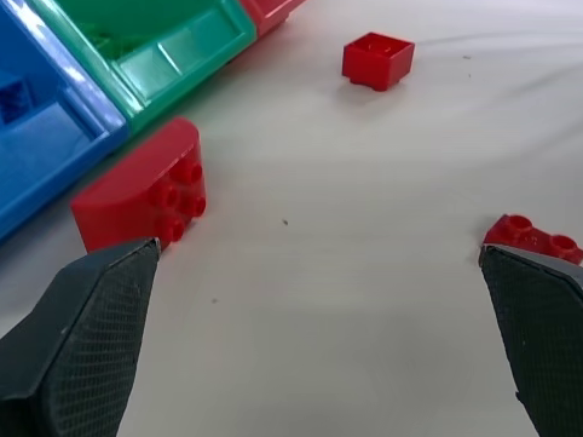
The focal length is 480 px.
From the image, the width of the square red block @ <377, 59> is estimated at 1.6 inches.
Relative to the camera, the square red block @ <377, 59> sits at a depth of 10.7 inches.
